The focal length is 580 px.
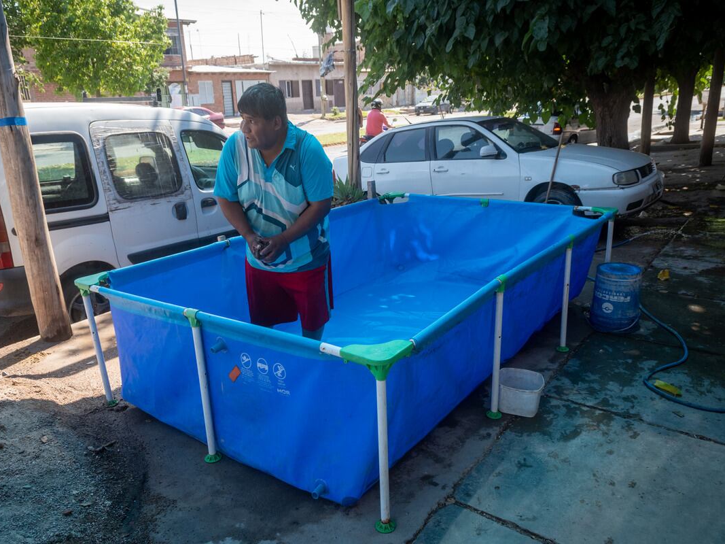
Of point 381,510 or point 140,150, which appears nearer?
point 381,510

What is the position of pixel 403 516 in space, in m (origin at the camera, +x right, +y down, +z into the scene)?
(0.20, 1.16, 2.77)

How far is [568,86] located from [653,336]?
602 centimetres

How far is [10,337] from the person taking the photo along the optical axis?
534cm

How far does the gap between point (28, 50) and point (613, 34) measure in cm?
3463

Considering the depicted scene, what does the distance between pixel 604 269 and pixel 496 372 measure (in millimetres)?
1802

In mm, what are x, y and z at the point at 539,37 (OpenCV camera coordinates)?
(1809, -2398, 5975)

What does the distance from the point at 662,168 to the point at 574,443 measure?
40.2ft

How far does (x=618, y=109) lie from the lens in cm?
923

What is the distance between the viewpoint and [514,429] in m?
3.48

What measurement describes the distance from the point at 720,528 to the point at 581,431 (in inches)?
34.8

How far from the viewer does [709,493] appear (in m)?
2.87

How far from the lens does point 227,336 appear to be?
2.85 metres

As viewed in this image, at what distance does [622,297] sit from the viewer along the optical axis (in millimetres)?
4642

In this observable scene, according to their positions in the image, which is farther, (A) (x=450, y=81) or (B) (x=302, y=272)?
(A) (x=450, y=81)

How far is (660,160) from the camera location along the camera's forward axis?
15.0m

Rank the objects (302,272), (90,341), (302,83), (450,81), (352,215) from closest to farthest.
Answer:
(302,272)
(90,341)
(352,215)
(450,81)
(302,83)

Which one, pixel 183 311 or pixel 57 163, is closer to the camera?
pixel 183 311

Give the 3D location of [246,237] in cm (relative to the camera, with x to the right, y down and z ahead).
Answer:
(-65, -19, 326)

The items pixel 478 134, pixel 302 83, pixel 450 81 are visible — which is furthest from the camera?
pixel 302 83

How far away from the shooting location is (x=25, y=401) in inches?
148

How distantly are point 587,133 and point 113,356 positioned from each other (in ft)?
61.5

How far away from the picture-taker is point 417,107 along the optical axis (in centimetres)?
4163
